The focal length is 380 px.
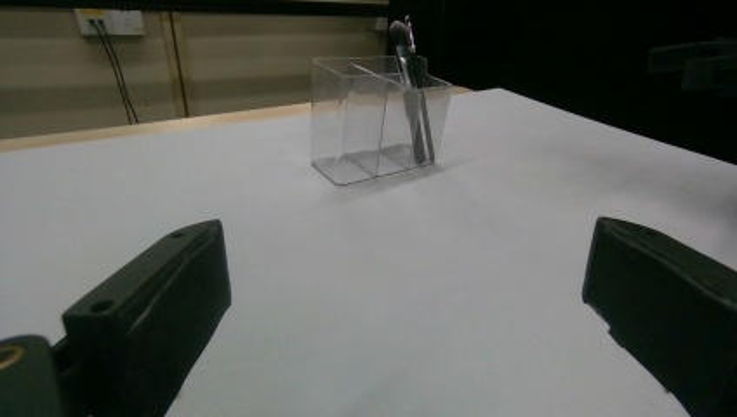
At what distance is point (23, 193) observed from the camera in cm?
29.2

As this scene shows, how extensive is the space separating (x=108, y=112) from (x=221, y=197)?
127.4 centimetres

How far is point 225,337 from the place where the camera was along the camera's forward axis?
20.1cm

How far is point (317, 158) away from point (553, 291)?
23.3 centimetres

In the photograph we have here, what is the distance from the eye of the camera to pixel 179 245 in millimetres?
76

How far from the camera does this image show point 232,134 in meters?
0.423

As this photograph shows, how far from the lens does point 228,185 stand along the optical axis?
334mm

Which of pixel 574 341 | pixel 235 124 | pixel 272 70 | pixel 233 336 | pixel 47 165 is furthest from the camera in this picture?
pixel 272 70

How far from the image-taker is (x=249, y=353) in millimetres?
195

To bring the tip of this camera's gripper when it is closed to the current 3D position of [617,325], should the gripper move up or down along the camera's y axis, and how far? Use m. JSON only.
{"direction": "down", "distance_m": 0.018}

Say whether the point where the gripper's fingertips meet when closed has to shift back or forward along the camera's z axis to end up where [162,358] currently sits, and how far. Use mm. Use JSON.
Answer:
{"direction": "back", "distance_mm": 49}

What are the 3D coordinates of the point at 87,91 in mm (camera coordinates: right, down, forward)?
(-915, -384, 1217)

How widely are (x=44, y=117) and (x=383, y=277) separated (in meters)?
1.422

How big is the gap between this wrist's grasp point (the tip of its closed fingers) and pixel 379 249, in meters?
0.166

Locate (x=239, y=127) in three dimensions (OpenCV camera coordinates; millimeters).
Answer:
(-152, -95, 441)

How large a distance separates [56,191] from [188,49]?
4.202 ft

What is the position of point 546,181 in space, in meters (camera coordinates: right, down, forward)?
(0.190, -0.030, 0.402)

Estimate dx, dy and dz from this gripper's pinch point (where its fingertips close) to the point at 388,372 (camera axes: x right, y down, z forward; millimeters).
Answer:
(0, 77, 80)

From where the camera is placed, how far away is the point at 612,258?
8.3 centimetres

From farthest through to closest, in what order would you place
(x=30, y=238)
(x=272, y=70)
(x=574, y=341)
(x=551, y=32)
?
(x=272, y=70) → (x=551, y=32) → (x=30, y=238) → (x=574, y=341)

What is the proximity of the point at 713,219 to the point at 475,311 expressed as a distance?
0.304 meters

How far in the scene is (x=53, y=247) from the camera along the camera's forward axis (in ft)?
0.806

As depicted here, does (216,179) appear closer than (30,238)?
No

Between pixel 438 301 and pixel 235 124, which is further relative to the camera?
pixel 235 124

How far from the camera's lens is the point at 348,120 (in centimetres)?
31.7

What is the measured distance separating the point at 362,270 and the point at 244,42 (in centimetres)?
149.0

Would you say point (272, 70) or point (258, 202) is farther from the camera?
point (272, 70)
